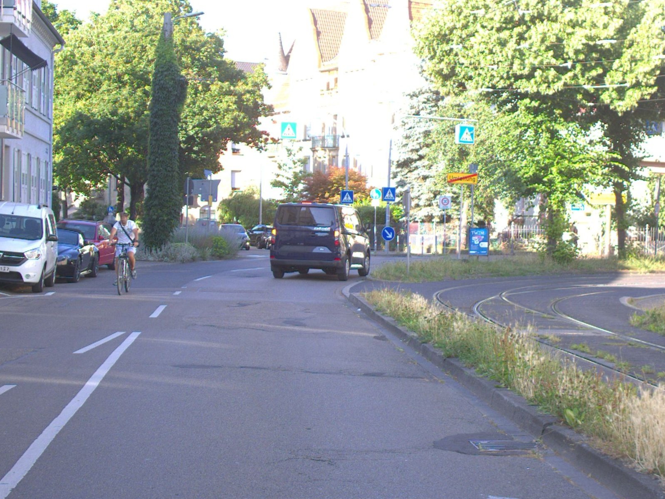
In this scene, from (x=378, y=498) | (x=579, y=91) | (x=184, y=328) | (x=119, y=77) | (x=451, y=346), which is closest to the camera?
(x=378, y=498)

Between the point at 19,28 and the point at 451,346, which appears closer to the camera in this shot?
the point at 451,346

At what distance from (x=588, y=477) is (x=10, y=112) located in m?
31.4

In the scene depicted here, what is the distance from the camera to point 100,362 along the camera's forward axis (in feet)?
50.5

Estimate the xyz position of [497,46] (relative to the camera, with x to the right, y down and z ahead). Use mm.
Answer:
(5361, -6530, 46433)

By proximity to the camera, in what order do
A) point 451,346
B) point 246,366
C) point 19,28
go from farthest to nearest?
point 19,28
point 451,346
point 246,366

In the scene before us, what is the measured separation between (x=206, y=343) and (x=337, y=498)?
9986 mm

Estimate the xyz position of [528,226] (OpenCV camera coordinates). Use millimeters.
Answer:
(10869, -1237, 79309)

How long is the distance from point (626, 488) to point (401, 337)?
1193 cm

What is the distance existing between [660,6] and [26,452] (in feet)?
137

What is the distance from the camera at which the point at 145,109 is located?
68913 mm

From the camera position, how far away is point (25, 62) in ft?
150

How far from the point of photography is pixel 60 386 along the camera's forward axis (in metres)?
13.2

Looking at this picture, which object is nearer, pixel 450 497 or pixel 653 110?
pixel 450 497

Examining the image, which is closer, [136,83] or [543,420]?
[543,420]

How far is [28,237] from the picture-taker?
2963cm

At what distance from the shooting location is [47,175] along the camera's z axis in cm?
5136

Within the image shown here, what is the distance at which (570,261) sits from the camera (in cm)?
4851

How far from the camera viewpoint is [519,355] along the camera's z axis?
12906 millimetres

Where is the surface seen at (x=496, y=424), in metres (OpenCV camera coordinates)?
(1.33, 1.41, 11.63)

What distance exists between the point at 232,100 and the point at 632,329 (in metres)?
50.9

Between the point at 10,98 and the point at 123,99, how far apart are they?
31.4 metres

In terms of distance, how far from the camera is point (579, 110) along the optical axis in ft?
160
